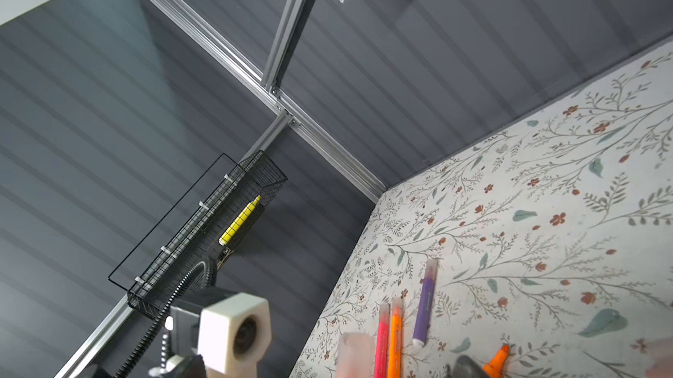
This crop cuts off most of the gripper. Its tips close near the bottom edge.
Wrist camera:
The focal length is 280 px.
The remaining forward travel before the fingers are even with the uncapped orange pen located at [497, 363] is 0.12 m.
The left-right offset of the uncapped orange pen located at [497, 363] with respect to the end effector is 0.16 m right.
